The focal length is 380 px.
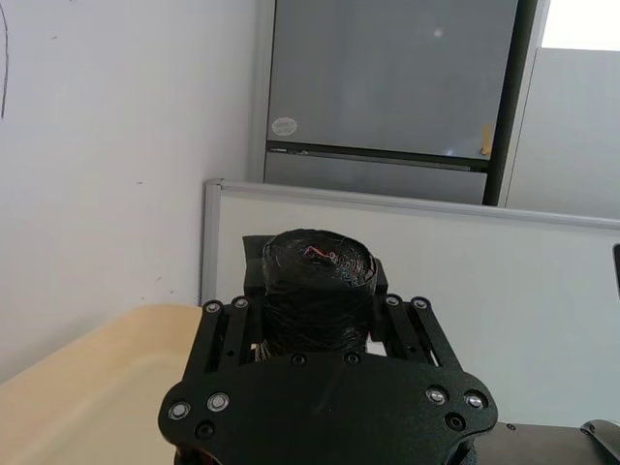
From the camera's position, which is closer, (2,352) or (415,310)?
(415,310)

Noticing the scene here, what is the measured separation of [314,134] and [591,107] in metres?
0.666

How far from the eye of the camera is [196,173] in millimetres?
724

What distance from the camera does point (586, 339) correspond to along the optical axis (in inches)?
29.74

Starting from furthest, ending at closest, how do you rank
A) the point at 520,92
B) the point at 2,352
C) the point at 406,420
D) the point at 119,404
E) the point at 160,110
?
the point at 520,92 → the point at 160,110 → the point at 119,404 → the point at 2,352 → the point at 406,420

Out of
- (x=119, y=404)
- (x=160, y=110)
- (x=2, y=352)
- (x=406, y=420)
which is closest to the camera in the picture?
(x=406, y=420)

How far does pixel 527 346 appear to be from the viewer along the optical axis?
0.770 meters

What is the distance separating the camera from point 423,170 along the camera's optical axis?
970mm

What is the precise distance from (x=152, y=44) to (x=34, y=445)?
0.506 meters

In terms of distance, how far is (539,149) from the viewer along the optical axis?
932 mm

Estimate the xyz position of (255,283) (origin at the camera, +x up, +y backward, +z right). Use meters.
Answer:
(-0.019, -0.154, -0.022)

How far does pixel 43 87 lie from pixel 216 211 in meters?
0.419

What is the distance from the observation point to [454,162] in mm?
970

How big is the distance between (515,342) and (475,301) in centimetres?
12.2

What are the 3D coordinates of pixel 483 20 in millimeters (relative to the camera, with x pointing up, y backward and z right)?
(514, -898, 412)

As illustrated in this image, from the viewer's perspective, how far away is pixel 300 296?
0.143 m

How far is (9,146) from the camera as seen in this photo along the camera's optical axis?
1.162ft

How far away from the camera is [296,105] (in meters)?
0.961

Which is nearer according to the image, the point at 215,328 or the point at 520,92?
the point at 215,328

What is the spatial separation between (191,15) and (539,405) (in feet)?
3.286

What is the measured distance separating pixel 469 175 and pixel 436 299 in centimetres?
37.5

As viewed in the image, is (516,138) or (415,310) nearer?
(415,310)

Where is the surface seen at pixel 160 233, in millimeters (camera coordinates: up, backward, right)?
(5, -635, -250)
